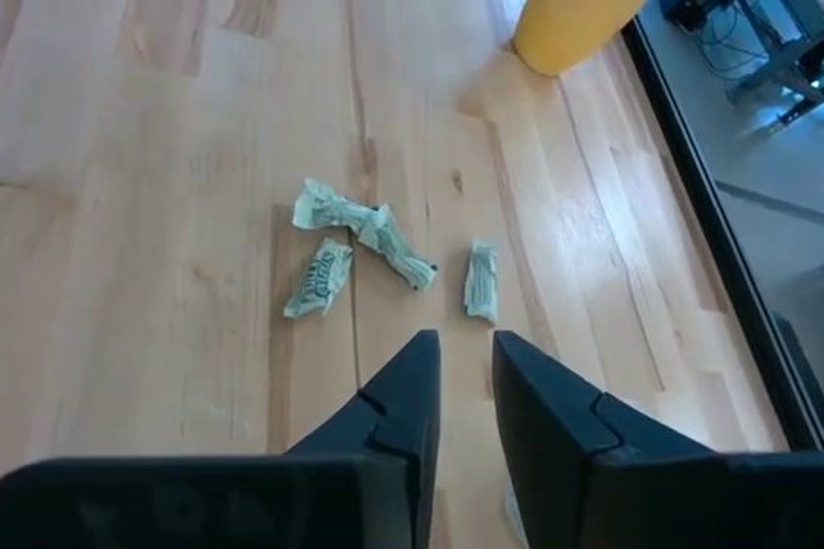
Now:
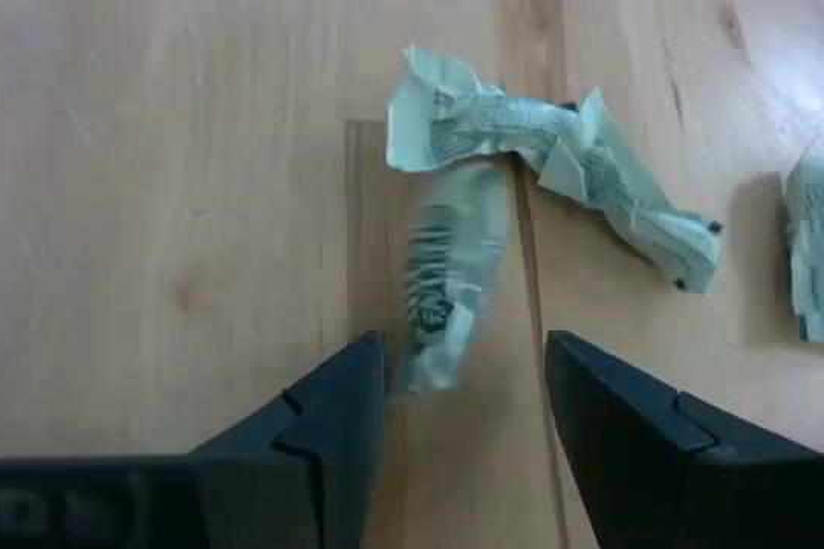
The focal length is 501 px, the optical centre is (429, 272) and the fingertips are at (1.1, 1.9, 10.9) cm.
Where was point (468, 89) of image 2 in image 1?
[330, 197]
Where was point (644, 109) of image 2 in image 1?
[410, 214]
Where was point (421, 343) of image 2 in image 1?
[309, 299]
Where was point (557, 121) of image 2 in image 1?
[367, 214]
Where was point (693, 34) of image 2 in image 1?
[438, 183]
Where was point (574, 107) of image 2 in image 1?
[376, 209]
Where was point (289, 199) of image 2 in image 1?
[246, 235]
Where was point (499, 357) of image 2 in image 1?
[337, 309]
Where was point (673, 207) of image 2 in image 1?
[415, 255]
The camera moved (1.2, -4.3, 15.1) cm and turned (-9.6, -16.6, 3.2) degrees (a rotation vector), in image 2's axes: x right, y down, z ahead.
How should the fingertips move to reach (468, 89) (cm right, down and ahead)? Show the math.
In image 1: (330, 197)
Lens distortion: small, but the shift is too small to rely on once the turn is undone
Depth ≈ 11.7 cm
Right of the camera = (x - centre x) · depth / focal length = (468 - 429) · 11.7 / 501 = 0.9 cm
Down from the camera = (y - centre y) · depth / focal length = (89 - 272) · 11.7 / 501 = -4.3 cm
Offset = (right, down, depth) - fingertips = (0.9, -4.3, 11.7) - (1.1, 1.9, 10.9) = (-0.2, -6.2, 0.8) cm
Between the fingers? no
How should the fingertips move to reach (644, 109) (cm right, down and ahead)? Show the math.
In image 1: (410, 214)
Lens distortion: small
Corrected for the turn = (410, 214) rotated by (9.6, 16.6, -3.2) degrees = (554, 120)
Parallax in x = 554 - 644 = -90 px
Pixels from centre = 554 - 429 = 125 px
Depth = (focal length · move right - pixels from centre · move ahead) / parallax = (501 · 1.2 - 125 · 15.1) / (-90) = (601.2 - 1887.5) / (-90) = -1286.3 / (-90) = 14.3 cm
Right of the camera = (x - centre x) · depth / focal length = (644 - 429) · 14.3 / 501 = 6.1 cm
Down from the camera = (y - centre y) · depth / focal length = (109 - 272) · 14.3 / 501 = -4.7 cm
Offset = (right, down, depth) - fingertips = (6.1, -4.7, 14.3) - (1.1, 1.9, 10.9) = (5.0, -6.6, 3.4) cm
Between the fingers? no
